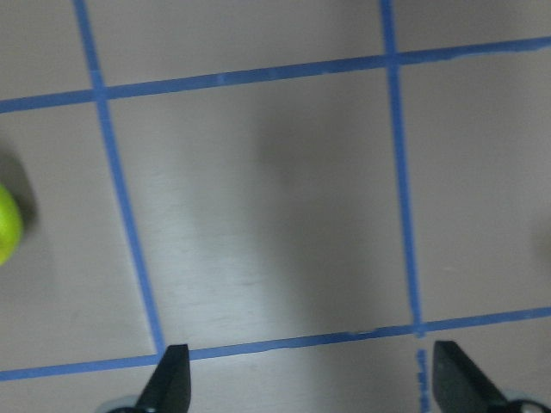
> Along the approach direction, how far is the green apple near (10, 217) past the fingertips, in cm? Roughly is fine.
15 cm.
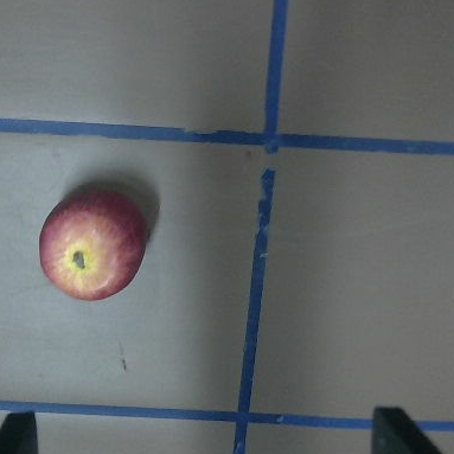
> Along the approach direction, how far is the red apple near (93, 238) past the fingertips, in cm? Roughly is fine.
21 cm.
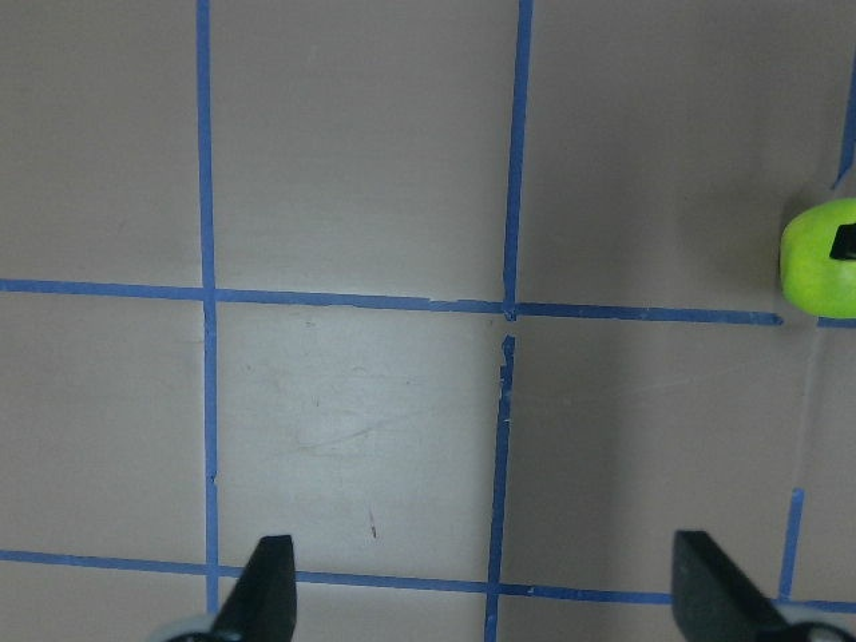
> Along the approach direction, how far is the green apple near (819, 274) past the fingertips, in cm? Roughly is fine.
26 cm.
